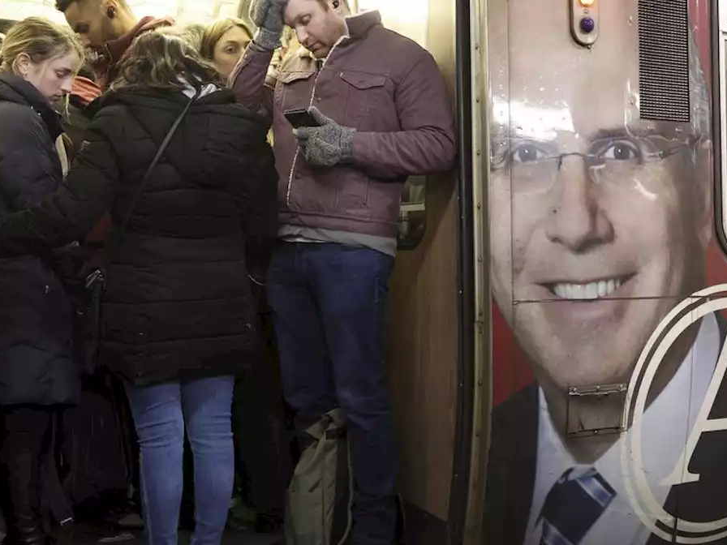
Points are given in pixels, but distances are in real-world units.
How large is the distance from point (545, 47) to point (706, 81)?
57 cm

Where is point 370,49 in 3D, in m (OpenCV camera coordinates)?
(0.02, -0.67, 2.53)

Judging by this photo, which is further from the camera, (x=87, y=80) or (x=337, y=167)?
(x=87, y=80)

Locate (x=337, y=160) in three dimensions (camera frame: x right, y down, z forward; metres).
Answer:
(-0.07, -0.31, 2.37)

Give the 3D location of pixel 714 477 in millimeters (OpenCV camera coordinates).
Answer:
(1065, 622, 2557)

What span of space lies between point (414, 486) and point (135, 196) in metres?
1.25

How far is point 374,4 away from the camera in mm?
2951

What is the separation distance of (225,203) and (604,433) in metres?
1.26

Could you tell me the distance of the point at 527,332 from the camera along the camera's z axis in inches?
90.3

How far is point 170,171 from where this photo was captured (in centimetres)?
233

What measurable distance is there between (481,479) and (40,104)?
168 centimetres

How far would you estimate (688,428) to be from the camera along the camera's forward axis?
2.50 meters

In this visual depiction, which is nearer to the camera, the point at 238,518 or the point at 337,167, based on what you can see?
the point at 337,167

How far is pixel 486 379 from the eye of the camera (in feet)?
7.46

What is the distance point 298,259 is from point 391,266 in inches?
11.1

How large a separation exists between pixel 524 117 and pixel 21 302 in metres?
1.49

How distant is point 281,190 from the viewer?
102 inches

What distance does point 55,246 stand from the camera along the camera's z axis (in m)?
2.32

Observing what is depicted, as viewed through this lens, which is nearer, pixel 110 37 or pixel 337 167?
pixel 337 167

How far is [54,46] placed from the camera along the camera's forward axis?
2574mm

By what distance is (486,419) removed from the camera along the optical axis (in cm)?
229
